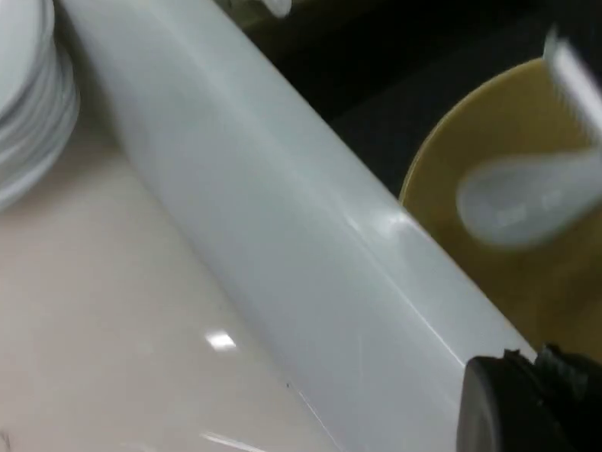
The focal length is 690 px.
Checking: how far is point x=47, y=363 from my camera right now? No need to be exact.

Approximately 12 in.

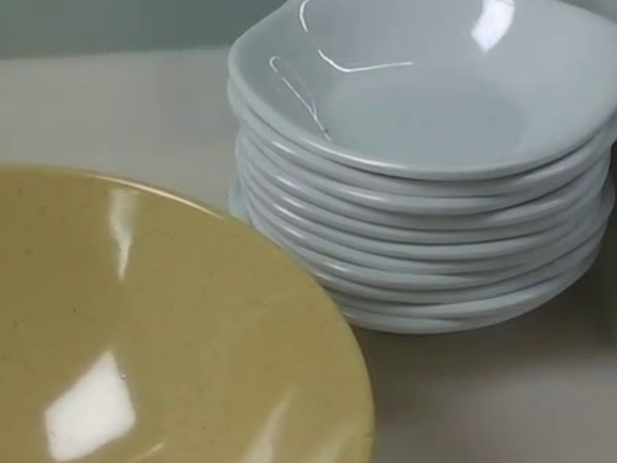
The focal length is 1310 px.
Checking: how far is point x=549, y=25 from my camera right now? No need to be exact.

Approximately 20 in.

